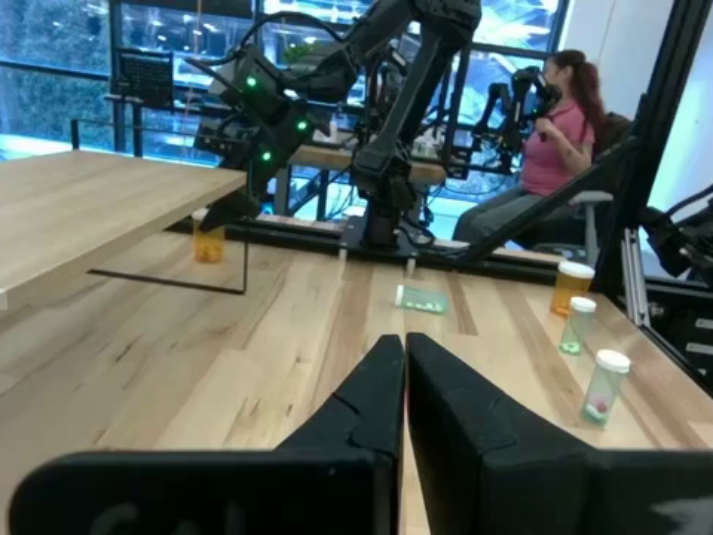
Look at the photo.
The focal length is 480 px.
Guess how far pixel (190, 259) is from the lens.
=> 66 centimetres.
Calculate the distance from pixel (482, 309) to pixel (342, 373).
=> 26 centimetres.
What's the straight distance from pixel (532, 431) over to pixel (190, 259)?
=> 65 centimetres.
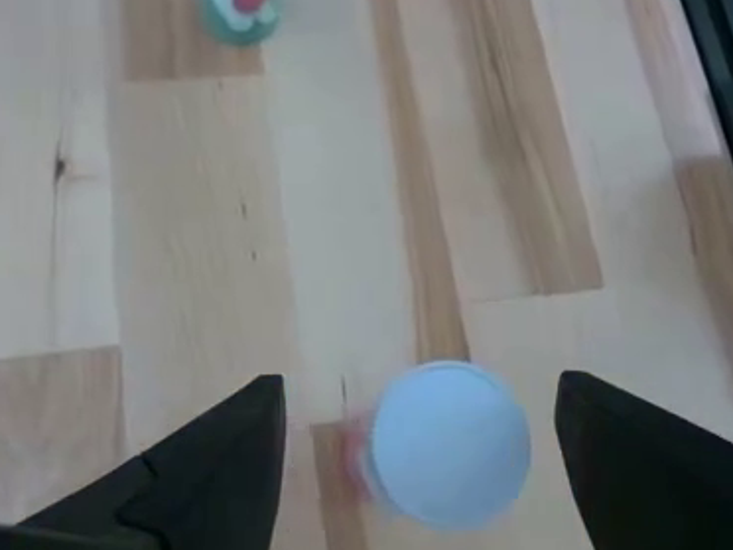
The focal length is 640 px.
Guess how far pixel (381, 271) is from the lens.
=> 17 centimetres.
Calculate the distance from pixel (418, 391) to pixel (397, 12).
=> 14 centimetres.
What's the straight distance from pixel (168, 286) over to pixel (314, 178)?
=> 5 centimetres.
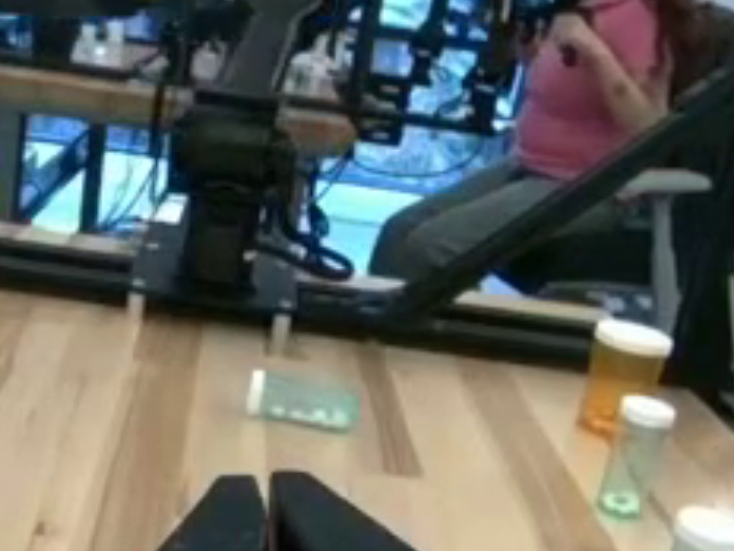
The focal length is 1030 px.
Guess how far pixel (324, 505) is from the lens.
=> 10 centimetres.
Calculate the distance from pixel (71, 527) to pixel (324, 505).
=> 38 centimetres.
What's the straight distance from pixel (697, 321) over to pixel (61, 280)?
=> 47 centimetres.
